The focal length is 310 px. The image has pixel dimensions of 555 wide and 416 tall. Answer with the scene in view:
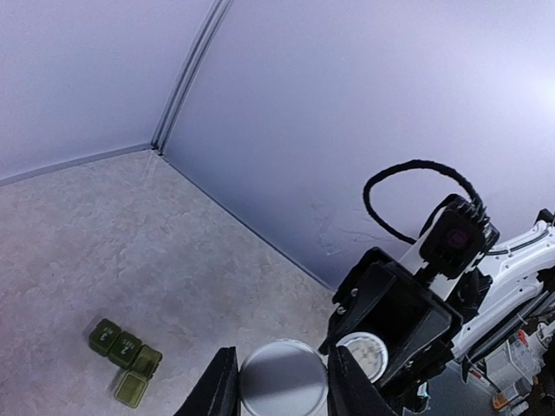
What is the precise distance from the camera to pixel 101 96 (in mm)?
524

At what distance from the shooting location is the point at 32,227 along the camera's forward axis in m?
0.369

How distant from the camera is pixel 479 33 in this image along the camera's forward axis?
1.487ft

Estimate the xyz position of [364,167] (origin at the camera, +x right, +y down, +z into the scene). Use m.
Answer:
(0.183, -0.086, 0.630)

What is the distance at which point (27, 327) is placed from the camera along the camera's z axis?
26.3 centimetres

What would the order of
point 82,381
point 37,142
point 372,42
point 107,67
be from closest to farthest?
point 82,381
point 37,142
point 107,67
point 372,42

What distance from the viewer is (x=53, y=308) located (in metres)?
0.305

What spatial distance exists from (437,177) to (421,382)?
406 mm

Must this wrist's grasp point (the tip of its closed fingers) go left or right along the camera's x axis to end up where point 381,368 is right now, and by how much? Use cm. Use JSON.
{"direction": "right", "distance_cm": 5.3}

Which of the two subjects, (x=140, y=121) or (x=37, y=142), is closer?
(x=37, y=142)

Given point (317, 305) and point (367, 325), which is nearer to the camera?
point (367, 325)

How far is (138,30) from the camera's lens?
491 mm

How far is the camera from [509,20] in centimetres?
41.5

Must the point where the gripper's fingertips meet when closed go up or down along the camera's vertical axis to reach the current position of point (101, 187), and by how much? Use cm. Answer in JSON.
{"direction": "up", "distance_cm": 9.1}

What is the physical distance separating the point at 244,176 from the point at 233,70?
26.0 cm

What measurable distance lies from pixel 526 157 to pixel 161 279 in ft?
2.403

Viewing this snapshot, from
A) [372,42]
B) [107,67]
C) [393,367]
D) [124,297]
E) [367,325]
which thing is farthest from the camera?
[372,42]

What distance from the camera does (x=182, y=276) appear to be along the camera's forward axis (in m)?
0.474

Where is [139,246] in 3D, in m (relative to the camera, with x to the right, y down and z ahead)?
(-0.232, 0.064, 0.473)

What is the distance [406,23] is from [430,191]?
35.3 centimetres

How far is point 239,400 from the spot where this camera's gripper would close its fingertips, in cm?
2.0

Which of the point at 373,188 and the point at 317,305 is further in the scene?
the point at 373,188

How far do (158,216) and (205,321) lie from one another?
0.232m

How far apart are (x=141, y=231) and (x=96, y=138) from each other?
0.271 m

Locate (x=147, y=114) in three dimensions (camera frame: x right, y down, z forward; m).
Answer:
(-0.326, -0.233, 0.693)

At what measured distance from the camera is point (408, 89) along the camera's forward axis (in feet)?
1.801

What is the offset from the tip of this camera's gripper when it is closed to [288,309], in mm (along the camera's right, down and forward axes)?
(17, 134, 444)
